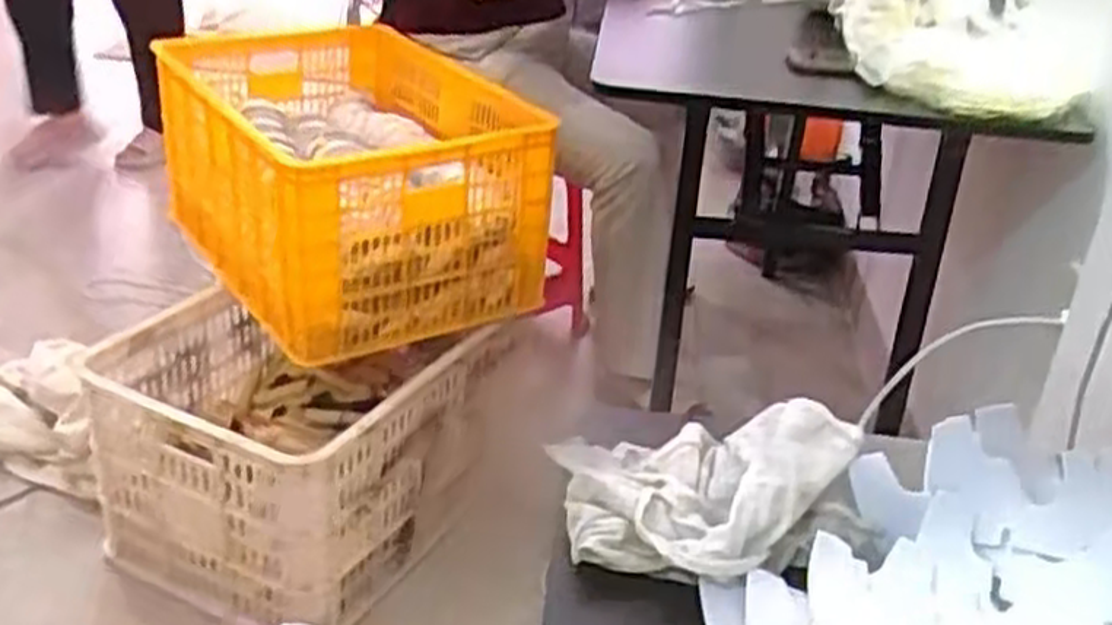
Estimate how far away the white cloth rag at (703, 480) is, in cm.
57.7
